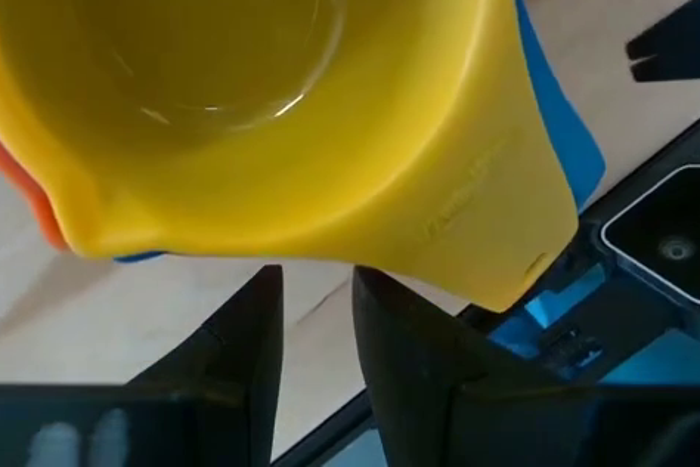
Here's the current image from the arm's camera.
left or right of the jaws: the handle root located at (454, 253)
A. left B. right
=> B
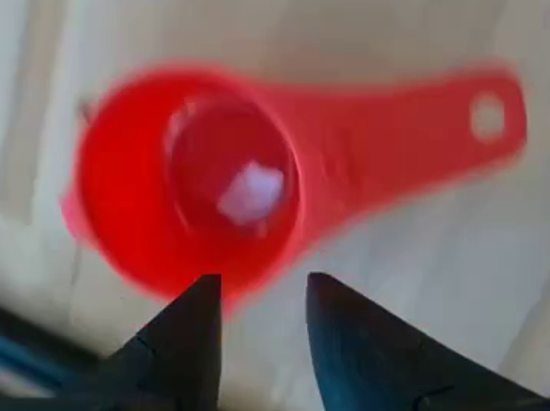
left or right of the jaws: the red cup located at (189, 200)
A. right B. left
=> B
